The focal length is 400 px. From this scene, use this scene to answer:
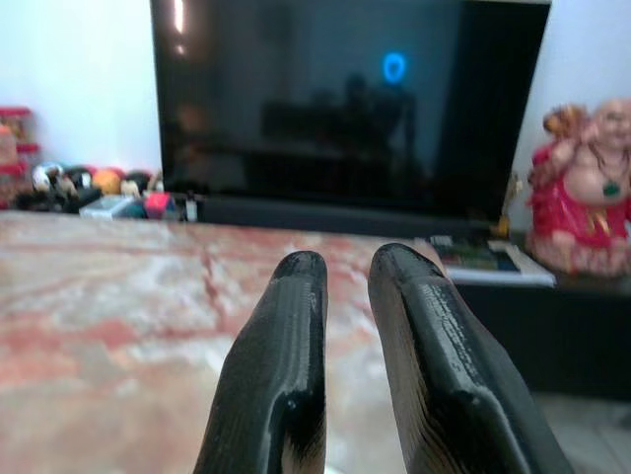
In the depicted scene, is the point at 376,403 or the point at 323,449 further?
the point at 376,403

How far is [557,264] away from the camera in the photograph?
107.8 centimetres

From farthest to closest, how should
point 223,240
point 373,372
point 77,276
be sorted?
point 223,240 → point 77,276 → point 373,372

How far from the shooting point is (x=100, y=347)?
400 mm

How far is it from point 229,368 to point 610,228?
1283mm

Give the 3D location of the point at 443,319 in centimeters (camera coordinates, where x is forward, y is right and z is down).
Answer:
(6.5, 2.1, 1.3)

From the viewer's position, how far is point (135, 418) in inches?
12.56

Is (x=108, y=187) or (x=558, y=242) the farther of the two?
(x=108, y=187)

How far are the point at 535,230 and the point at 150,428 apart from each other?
3.860 feet

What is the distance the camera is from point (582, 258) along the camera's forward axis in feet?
3.454

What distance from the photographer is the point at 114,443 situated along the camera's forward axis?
295 mm

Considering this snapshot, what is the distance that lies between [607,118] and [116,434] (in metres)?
1.267

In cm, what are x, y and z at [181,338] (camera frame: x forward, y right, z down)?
(42.1, -14.3, 10.6)

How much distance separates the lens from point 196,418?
1.058 feet

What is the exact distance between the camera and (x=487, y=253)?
104.3cm

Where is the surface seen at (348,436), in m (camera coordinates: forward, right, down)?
(0.316, 0.025, 0.158)

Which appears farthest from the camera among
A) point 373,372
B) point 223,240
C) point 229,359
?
point 223,240

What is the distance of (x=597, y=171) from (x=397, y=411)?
121.3 cm

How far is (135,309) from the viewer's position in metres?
0.468

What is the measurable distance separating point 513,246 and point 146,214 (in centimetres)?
106.0

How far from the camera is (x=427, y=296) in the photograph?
71 millimetres

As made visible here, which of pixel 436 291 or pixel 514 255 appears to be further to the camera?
pixel 514 255

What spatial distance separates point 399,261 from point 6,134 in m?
1.608
